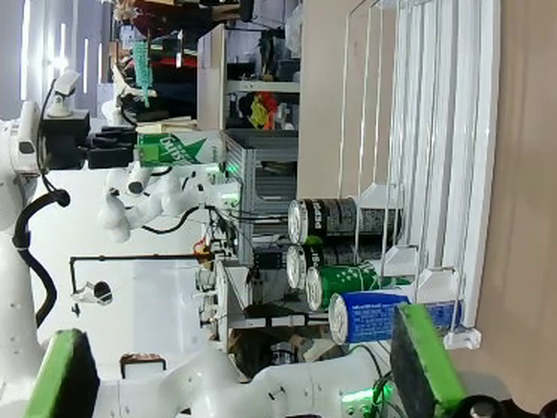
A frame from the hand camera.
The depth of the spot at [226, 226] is 3.004 meters.
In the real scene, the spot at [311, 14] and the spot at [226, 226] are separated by 2.039 meters, point to point.
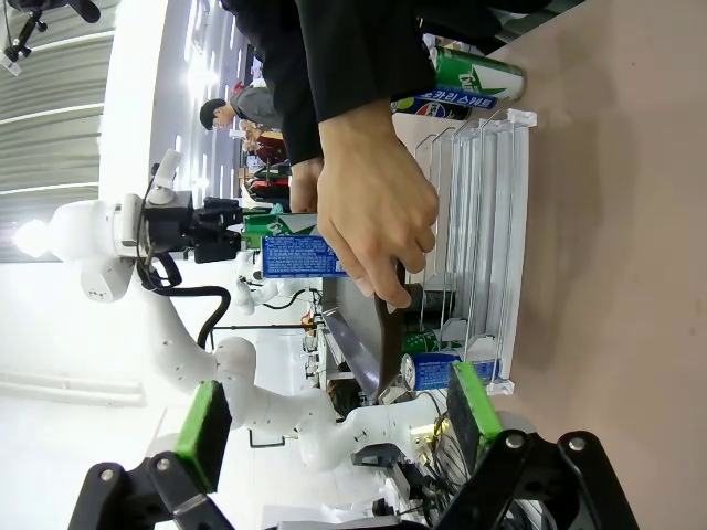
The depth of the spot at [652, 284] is 0.291 meters.
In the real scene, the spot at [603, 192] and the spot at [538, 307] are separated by 0.171 meters, point to point.
